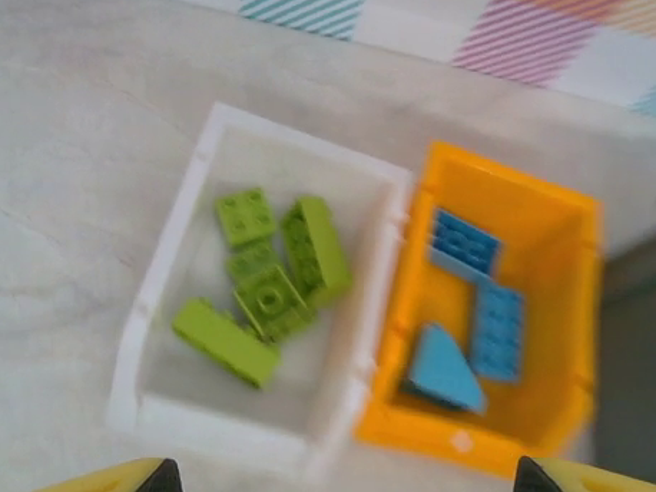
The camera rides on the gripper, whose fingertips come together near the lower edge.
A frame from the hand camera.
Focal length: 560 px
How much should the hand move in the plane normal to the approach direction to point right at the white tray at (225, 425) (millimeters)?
Left 62 mm, down 126 mm

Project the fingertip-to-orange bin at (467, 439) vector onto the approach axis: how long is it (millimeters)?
183 mm

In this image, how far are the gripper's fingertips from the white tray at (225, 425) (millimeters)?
214 mm

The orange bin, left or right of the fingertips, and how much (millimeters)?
Right 71 mm

